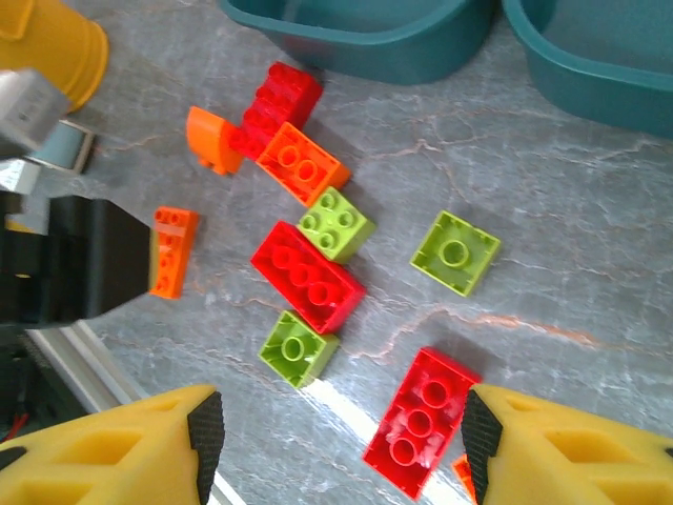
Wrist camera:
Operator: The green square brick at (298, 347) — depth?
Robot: 9.2 in
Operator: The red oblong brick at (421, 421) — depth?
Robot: 7.7 in
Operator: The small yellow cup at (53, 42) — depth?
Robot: 12.9 in
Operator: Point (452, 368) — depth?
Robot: 7.5 in
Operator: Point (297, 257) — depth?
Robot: 9.3 in
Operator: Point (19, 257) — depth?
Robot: 7.0 in
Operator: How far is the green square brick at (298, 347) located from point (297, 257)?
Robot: 2.0 in
